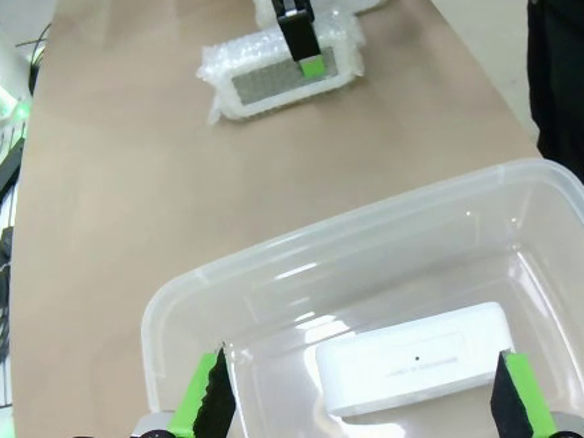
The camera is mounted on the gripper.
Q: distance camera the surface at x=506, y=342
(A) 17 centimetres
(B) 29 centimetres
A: (B) 29 centimetres
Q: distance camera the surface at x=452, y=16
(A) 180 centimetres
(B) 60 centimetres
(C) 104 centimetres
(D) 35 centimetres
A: (A) 180 centimetres
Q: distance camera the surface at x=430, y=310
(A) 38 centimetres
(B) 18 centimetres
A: (A) 38 centimetres
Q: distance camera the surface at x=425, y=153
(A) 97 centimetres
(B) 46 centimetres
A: (B) 46 centimetres
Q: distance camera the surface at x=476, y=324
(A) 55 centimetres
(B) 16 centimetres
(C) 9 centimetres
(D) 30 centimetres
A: (D) 30 centimetres
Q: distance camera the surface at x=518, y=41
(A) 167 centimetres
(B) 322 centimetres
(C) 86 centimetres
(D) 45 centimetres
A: (A) 167 centimetres
